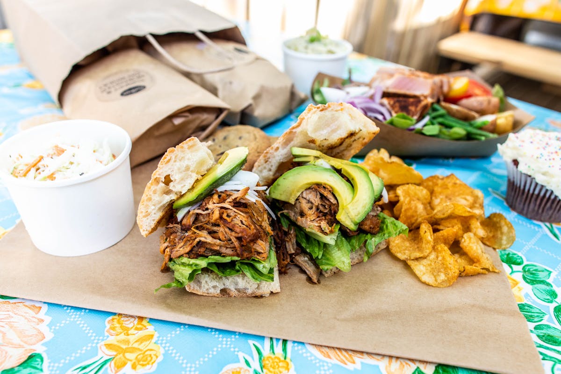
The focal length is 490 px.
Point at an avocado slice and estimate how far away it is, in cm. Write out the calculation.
Pixel: (337, 165)
Edge pixels: (292, 147), (383, 185)
Span in the image = sqrt((383 - 292)^2 + (185 - 147)^2) = 99 px
True span ≈ 7.5 cm
Distance from the camera = focal length * true span / span in the image = 490 * 7.5 / 99 = 37.1 cm
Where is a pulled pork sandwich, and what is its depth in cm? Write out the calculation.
Pixel: (325, 191)
Edge pixels: (317, 106), (332, 274)
Span in the image = sqrt((332 - 317)^2 + (274 - 106)^2) = 169 px
True span ≈ 12.7 cm
Distance from the camera = focal length * true span / span in the image = 490 * 12.7 / 169 = 36.8 cm
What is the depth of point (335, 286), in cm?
35.7
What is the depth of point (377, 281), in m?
0.362
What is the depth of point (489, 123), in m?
0.505
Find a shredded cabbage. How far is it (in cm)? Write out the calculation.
Pixel: (62, 160)
Edge pixels: (11, 168), (111, 152)
Span in the image = sqrt((111 - 11)^2 + (168 - 152)^2) = 101 px
True span ≈ 7.5 cm
Distance from the camera = focal length * true span / span in the image = 490 * 7.5 / 101 = 36.4 cm
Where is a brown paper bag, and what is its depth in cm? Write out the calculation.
Pixel: (142, 101)
Edge pixels: (65, 80), (219, 121)
Span in the image = sqrt((219 - 65)^2 + (121 - 80)^2) = 159 px
True span ≈ 15.9 cm
Distance from the camera = focal length * true span / span in the image = 490 * 15.9 / 159 = 49.0 cm
